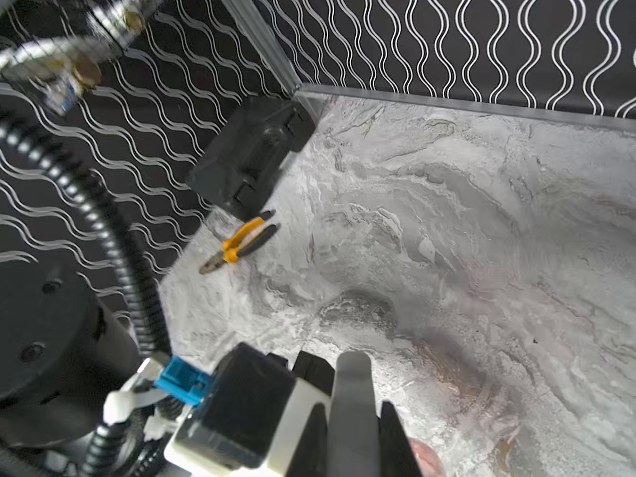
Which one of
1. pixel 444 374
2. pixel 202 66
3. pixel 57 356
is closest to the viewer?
pixel 57 356

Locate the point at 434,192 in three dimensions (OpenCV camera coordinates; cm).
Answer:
(17.0, -6.2, 43.9)

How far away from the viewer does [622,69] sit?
1.072 ft

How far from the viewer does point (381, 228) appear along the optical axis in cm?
46.0

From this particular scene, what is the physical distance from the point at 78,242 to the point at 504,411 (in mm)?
710

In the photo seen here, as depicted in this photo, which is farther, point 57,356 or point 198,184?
point 198,184

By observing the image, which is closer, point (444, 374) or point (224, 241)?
point (444, 374)

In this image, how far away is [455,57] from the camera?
464 mm

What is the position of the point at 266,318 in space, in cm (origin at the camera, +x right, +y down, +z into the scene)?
(-7.5, 11.5, 49.6)

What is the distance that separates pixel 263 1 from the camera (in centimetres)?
65.5

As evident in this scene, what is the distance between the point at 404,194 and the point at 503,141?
6.04 inches

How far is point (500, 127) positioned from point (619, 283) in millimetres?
245

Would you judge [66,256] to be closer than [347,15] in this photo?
No

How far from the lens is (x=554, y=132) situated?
1.255 ft

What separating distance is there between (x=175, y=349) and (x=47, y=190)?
318 millimetres

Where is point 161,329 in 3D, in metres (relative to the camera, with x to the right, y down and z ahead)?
(-0.063, 0.035, 0.138)

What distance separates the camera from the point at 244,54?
0.725m

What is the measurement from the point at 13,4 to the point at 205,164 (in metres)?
0.307

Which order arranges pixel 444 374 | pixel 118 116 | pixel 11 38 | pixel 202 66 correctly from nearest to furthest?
pixel 444 374
pixel 11 38
pixel 118 116
pixel 202 66

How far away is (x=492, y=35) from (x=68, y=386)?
52.7 cm

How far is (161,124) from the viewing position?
0.659 metres

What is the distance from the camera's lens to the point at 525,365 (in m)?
0.293

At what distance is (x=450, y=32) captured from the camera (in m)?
0.443
